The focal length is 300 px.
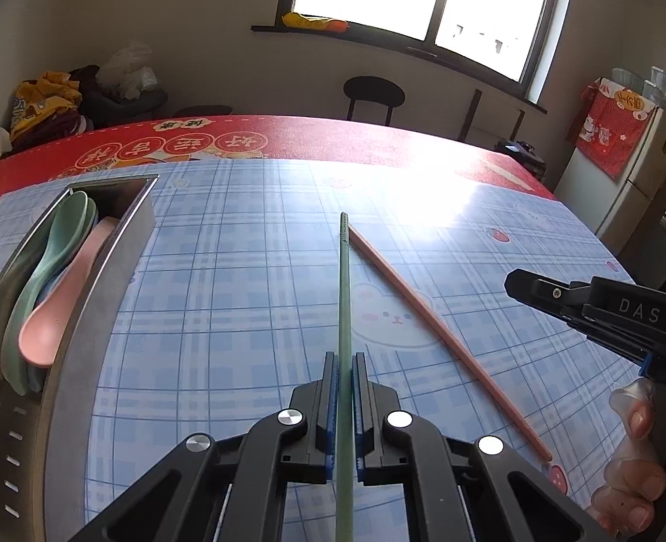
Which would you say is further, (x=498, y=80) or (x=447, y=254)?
(x=498, y=80)

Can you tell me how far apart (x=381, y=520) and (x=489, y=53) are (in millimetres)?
1804

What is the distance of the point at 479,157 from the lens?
1.657 feet

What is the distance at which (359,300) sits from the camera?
0.186 meters

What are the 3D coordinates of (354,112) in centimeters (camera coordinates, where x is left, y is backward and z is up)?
(-8.2, -109.8, 65.1)

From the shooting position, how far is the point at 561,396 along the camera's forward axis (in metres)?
0.147

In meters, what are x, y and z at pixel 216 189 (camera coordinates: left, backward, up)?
(0.108, -0.255, 0.076)

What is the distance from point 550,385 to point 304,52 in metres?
1.217

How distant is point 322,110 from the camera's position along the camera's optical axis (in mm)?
1095

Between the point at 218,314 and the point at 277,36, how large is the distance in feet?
3.755

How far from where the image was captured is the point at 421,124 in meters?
1.216

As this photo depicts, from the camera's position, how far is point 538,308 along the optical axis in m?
0.141

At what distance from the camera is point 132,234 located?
0.520 feet

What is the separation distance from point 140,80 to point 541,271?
1103 millimetres

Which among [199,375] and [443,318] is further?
[443,318]

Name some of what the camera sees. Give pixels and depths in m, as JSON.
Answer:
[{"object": "slim green chopstick", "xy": [344, 291], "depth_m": 0.160}, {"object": "desk", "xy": [229, 310], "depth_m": 0.163}, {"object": "pink chopstick", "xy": [442, 334], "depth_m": 0.172}, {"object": "long brushed-steel tray", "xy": [103, 301], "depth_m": 0.122}]

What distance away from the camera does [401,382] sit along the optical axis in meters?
0.147

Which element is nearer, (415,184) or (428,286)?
(428,286)
